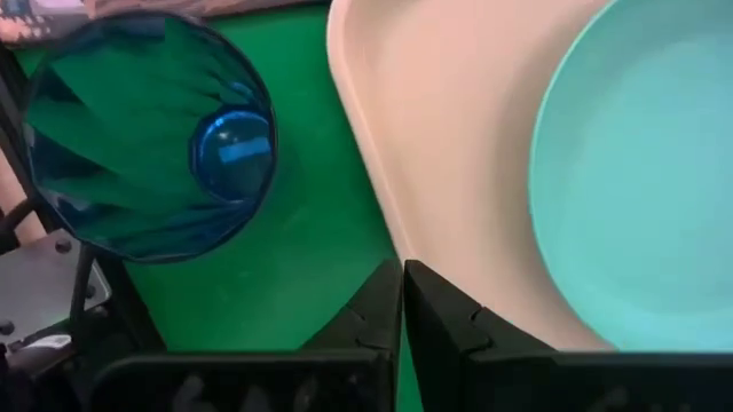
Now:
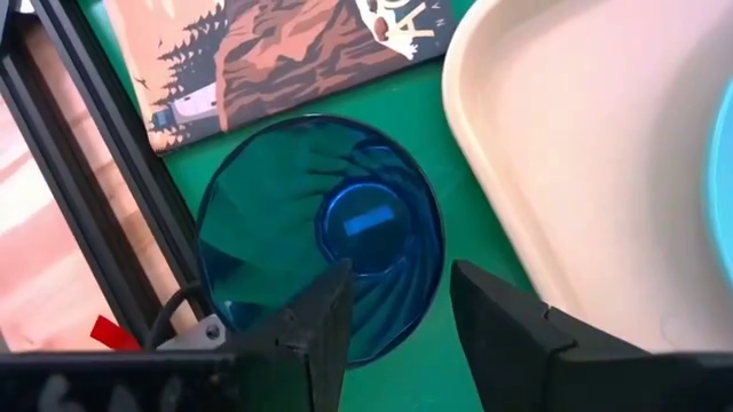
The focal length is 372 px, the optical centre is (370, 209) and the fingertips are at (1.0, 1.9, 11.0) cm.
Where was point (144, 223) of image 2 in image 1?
out of view
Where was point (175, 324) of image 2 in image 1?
[20, 235]
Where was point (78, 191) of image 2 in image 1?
out of view
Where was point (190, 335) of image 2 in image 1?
[37, 247]
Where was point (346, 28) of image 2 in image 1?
out of view
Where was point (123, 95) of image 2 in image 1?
out of view
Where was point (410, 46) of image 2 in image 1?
out of view
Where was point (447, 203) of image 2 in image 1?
[320, 145]
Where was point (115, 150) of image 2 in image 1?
out of view
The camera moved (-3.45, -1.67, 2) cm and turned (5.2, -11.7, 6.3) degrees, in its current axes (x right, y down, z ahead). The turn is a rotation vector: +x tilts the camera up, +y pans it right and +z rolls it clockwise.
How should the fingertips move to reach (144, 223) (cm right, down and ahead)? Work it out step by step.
Match in image 1: out of view, so can't triangulate
Estimated depth ~ 25.8 cm
Right of the camera = (x - centre x) * depth / focal length = (144 - 370) * 25.8 / 372 = -15.7 cm
Down from the camera = (y - centre y) * depth / focal length = (223 - 209) * 25.8 / 372 = 1.0 cm
Offset = (right, down, depth) - fingertips = (-15.7, 1.0, 25.8) - (1.0, 1.9, 11.0) = (-16.7, -0.9, 14.8) cm
If I closed now, would that point be between the fingertips? no
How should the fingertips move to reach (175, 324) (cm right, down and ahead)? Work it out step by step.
Match in image 1: (20, 235)
Lens distortion: small
Corrected for the turn = (20, 235) rotated by (-5.2, 11.7, -6.3) degrees = (144, 292)
Disparity in y = 292 - 324 = -32 px
Pixels from centre = 292 - 209 = 83 px
Depth = (focal length * move down - pixels from centre * move ahead) / disparity = (372 * (-1.67) - 83 * 2) / (-32) = (-621.24 - 166) / (-32) = -787.24 / (-32) = 24.6 cm
Right of the camera = (x - centre x) * depth / focal length = (175 - 370) * 24.6 / 372 = -12.9 cm
Down from the camera = (y - centre y) * depth / focal length = (324 - 209) * 24.6 / 372 = 7.6 cm
Offset = (right, down, depth) - fingertips = (-12.9, 7.6, 24.6) - (1.0, 1.9, 11.0) = (-13.9, 5.7, 13.6) cm
If I closed now, would that point be between the fingertips? no
